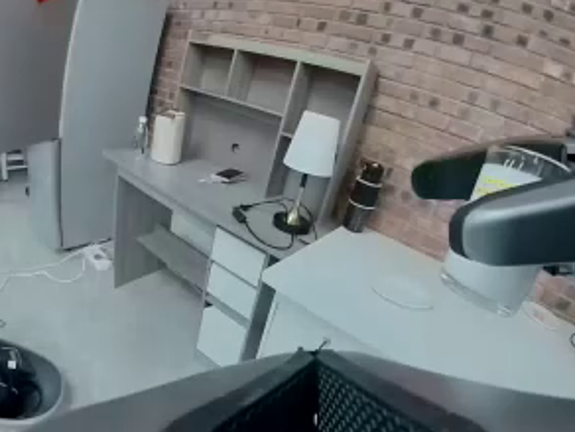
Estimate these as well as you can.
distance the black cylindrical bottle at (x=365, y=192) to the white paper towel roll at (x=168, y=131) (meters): 0.859
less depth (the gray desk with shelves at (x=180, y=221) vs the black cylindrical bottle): black cylindrical bottle
